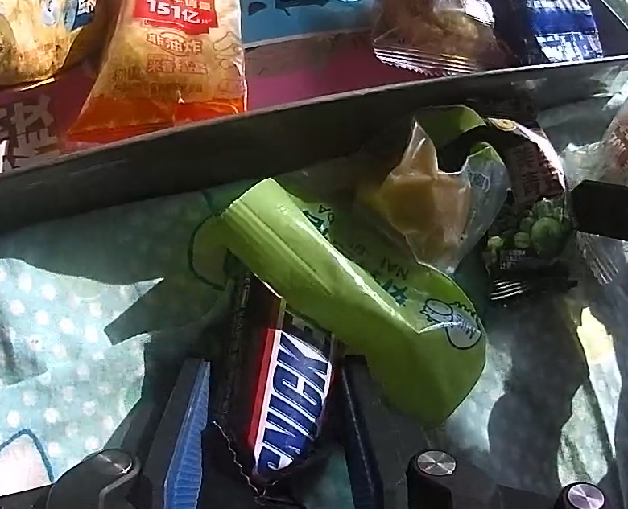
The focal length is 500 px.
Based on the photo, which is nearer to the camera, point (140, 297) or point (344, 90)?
point (140, 297)

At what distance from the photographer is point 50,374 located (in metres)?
0.100

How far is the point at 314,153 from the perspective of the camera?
0.137 meters

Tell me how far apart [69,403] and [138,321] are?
0.026 m

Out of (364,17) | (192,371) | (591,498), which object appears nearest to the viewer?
(591,498)

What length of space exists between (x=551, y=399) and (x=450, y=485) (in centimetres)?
8.4

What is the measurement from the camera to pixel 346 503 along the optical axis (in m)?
0.112

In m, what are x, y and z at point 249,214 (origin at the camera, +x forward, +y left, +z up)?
(0.115, 0.015, 0.009)

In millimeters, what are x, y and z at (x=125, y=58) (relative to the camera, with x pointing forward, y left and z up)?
(115, 48, 51)

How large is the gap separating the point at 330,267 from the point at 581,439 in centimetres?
10.1

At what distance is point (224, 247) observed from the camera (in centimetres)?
12.7

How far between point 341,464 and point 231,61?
109mm

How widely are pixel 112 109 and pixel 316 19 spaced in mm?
98

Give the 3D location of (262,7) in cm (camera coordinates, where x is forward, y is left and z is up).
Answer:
(17.6, 1.9, 9.6)

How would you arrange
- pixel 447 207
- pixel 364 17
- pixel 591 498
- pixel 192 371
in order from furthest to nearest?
pixel 364 17, pixel 447 207, pixel 192 371, pixel 591 498

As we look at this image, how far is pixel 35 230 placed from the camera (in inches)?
4.21

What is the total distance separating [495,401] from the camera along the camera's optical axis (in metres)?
0.135

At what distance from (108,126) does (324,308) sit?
0.234 feet

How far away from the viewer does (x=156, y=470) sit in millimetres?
76

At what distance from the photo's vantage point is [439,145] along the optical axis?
139 millimetres

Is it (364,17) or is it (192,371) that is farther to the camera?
(364,17)

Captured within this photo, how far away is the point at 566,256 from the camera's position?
0.153m

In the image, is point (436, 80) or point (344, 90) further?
point (344, 90)
